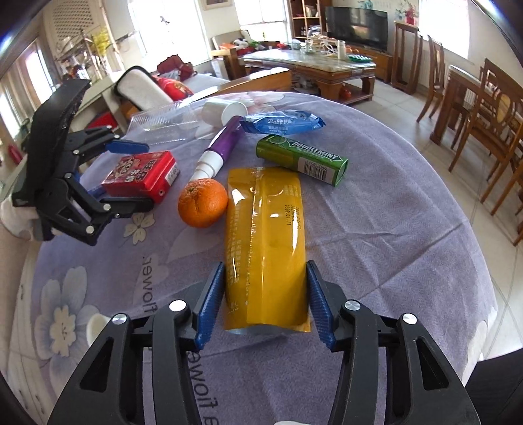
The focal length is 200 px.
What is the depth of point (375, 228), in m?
0.130
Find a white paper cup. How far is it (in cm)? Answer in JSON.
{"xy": [224, 111], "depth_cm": 20.5}
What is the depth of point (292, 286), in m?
0.100
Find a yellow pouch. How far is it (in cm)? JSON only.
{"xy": [266, 242], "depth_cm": 11.2}
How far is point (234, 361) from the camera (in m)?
0.096
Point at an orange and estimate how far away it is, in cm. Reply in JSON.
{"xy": [203, 203], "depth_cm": 13.2}
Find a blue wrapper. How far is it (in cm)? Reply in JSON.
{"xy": [283, 123], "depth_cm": 18.0}
